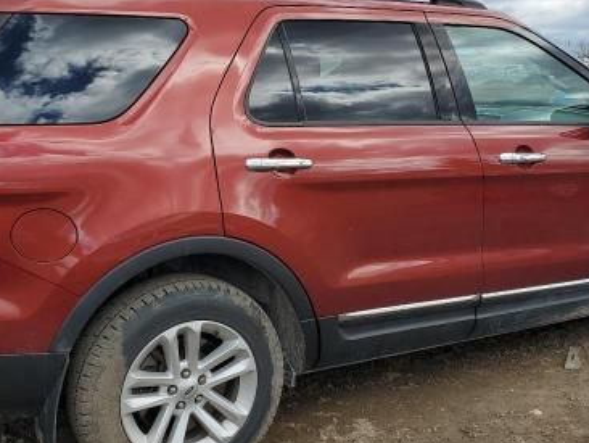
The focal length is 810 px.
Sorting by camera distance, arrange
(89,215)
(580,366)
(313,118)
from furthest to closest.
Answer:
1. (580,366)
2. (313,118)
3. (89,215)

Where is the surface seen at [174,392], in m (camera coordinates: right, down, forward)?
(-0.42, 0.60, 2.86)

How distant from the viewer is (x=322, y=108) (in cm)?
312

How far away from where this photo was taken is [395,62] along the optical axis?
11.0ft

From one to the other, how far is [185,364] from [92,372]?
1.10 ft

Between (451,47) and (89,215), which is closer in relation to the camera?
(89,215)

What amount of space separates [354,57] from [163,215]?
110 cm

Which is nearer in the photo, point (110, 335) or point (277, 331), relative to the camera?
point (110, 335)

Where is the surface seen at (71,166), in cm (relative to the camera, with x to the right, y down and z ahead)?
(-72, -18, 259)

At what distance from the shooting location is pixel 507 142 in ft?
11.5

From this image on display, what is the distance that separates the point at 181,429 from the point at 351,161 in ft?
3.83

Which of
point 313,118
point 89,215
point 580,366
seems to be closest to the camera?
point 89,215

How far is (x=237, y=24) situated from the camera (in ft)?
9.86

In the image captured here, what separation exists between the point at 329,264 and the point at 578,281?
143cm

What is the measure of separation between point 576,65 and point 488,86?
569 millimetres

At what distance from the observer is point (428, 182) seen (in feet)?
10.8

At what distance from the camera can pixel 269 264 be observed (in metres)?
2.95

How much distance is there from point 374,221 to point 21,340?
1.38 m

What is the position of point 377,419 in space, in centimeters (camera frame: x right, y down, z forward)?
(36, 85, 350)

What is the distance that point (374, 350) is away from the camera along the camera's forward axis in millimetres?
3297

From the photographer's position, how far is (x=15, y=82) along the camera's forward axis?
2.62 meters

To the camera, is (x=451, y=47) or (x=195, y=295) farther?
(x=451, y=47)

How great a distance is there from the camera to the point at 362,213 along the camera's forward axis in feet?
10.3
